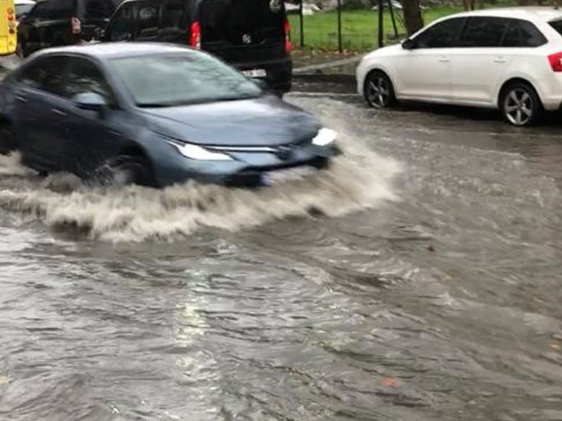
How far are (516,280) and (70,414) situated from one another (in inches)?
135

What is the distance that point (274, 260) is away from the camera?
800 centimetres

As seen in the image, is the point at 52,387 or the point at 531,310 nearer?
the point at 52,387

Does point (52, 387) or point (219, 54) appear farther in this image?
point (219, 54)

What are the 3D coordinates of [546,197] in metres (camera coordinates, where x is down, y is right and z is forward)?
(-0.12, 2.39, 9.99)

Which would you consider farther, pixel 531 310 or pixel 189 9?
pixel 189 9

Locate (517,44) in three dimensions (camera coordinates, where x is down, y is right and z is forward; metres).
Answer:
(-2.14, 3.05, 14.21)

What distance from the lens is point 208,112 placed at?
9605 millimetres

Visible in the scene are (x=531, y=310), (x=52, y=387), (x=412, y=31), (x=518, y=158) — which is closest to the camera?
(x=52, y=387)

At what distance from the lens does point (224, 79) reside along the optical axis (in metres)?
10.5

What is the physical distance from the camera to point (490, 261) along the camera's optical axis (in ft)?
25.9

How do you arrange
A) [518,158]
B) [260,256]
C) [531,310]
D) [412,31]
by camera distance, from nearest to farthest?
[531,310] < [260,256] < [518,158] < [412,31]

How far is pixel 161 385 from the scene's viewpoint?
562cm

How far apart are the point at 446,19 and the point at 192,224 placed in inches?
307

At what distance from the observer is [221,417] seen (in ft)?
17.1

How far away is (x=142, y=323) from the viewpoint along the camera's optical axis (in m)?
6.65

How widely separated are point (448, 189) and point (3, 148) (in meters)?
4.83

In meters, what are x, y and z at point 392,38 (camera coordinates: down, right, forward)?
(-3.99, 2.56, 25.27)

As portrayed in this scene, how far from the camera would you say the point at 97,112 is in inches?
389

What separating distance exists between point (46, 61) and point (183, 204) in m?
3.19

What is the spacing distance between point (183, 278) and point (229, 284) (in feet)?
1.26

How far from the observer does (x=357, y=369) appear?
19.1ft

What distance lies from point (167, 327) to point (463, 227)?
3274 mm
